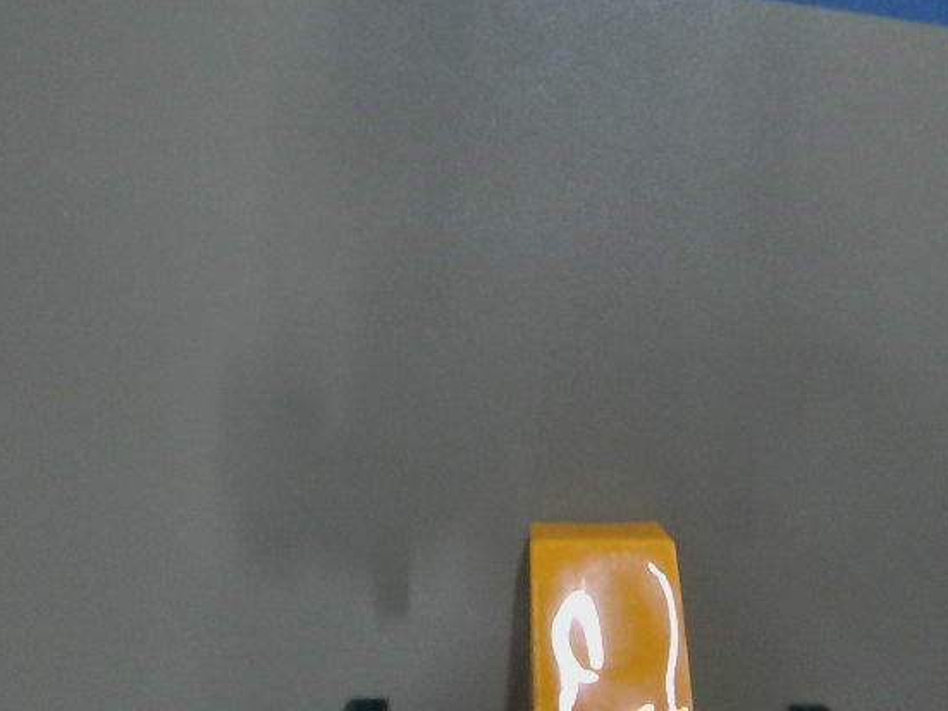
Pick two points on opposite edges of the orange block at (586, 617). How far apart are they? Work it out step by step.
Physical size ≈ 3.1 cm
Edges: (533, 618), (682, 616)
Size in pixels = √((682 − 533)² + (618 − 616)²) = 149 px
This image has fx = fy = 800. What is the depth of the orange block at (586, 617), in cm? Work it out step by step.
Depth = focal length × physical size ÷ size in pixels = 800 × 3.1 ÷ 149 = 16.6 cm
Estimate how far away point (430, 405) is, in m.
0.19
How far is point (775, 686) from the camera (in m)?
0.19
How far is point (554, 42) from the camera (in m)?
0.20
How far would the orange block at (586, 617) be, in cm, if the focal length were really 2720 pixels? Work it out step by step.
Depth = focal length × physical size ÷ size in pixels = 2720 × 3.1 ÷ 149 = 56.6 cm
